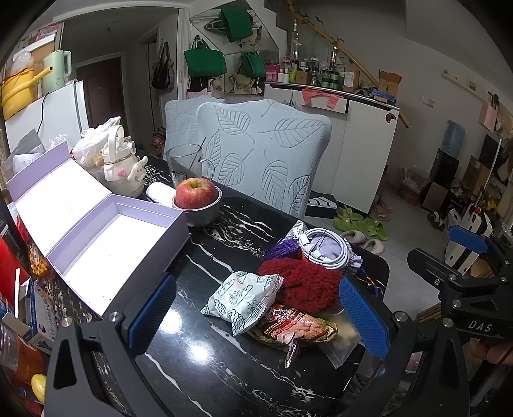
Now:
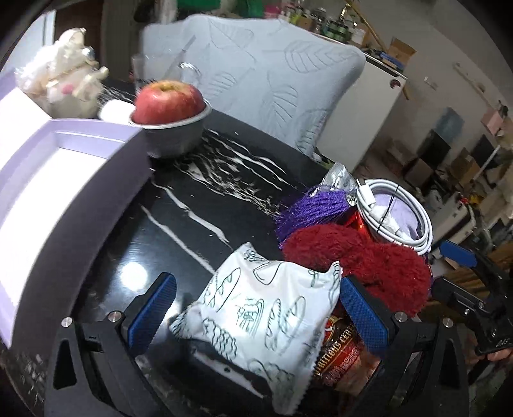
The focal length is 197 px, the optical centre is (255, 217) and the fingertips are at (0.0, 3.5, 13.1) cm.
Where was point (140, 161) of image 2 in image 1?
[183, 229]
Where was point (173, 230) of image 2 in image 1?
[204, 267]
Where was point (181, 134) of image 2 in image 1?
[206, 213]
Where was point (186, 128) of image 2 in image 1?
[208, 210]
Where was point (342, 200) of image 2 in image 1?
[295, 244]
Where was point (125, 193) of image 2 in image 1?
[176, 248]
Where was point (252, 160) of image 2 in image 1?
[251, 224]
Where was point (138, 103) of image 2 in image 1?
[177, 193]
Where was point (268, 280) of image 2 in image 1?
[242, 281]
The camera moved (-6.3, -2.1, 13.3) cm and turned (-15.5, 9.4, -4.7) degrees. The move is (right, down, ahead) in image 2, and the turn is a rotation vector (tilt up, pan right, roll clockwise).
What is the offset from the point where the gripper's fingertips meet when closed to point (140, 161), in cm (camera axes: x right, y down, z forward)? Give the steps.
In image 1: (183, 229)
Lens distortion: too large to triangulate
Estimated depth ≈ 16.2 cm
Right of the camera ≈ -11.2 cm
Down from the camera ≈ -5.4 cm
From the fingertips = (right, down, depth) − fingertips = (-11.2, -5.4, 16.2) − (0.0, 3.5, 13.1) = (-11.2, -8.9, 3.1) cm
Between the fingers? no
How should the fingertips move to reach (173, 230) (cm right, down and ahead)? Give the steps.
In image 1: (204, 267)
Lens distortion: too large to triangulate
Estimated depth ≈ 15.9 cm
Right of the camera ≈ -7.1 cm
Down from the camera ≈ 1.1 cm
From the fingertips = (right, down, depth) − fingertips = (-7.1, 1.1, 15.9) − (0.0, 3.5, 13.1) = (-7.1, -2.4, 2.8) cm
Between the fingers? no
